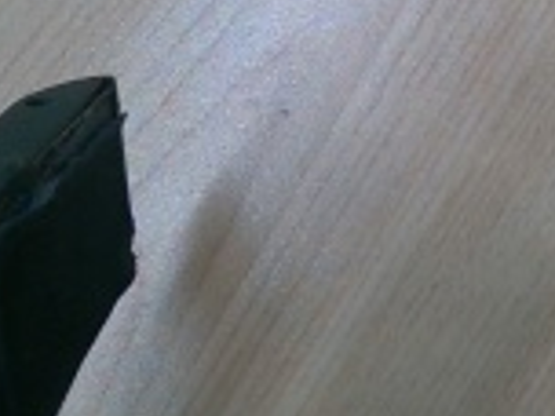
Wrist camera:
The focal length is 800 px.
Operator: distance camera the point at (553, 290)
Robot: 12.5 cm
Operator: what is distance of the point at (1, 344) to the camera
Robot: 7.7 cm
Operator: Is the point at (480, 67) in excess of 28 cm from the lens? Write 1 for yes and 0 for no.
Robot: 0
